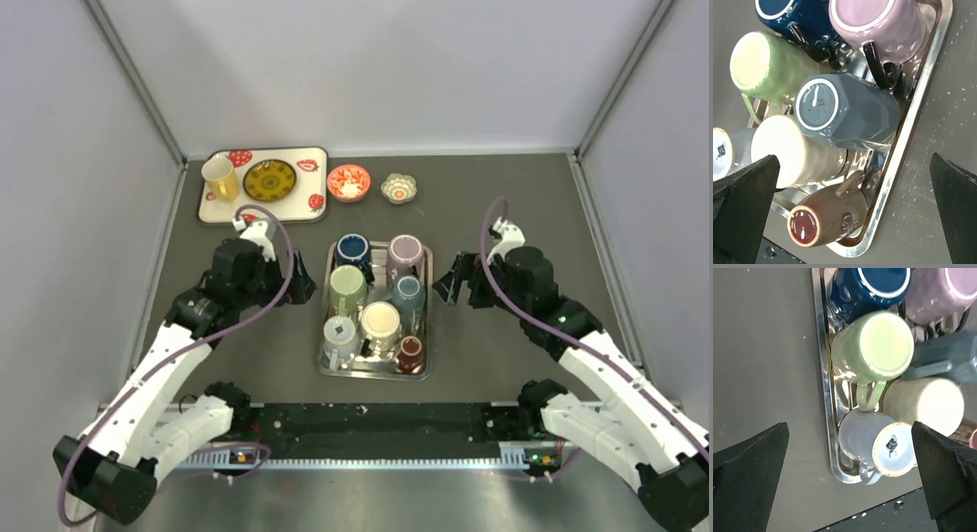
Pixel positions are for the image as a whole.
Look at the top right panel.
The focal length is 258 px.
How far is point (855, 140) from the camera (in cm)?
25.8
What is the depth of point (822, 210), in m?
0.265
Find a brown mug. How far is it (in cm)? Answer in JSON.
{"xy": [828, 215], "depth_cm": 26.6}
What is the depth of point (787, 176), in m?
0.278
